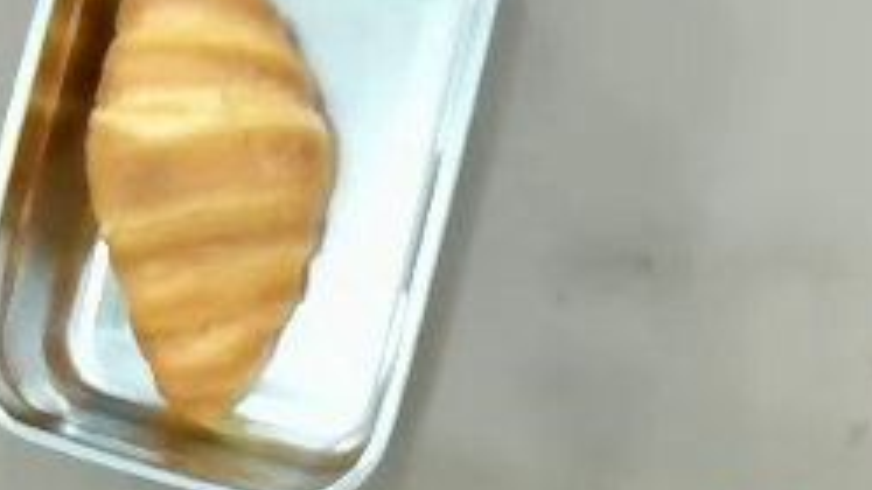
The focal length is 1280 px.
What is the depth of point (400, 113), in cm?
38.3
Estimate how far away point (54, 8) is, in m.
0.355
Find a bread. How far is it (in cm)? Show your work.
Pixel: (208, 131)
Edges: (89, 175), (334, 175)
Span in the image = 334 - 89 = 245 px
Actual span ≈ 7.0 cm
Depth = focal length × actual span / span in the image = 1280 × 7.0 / 245 = 36.6 cm
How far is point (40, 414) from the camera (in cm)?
37.4
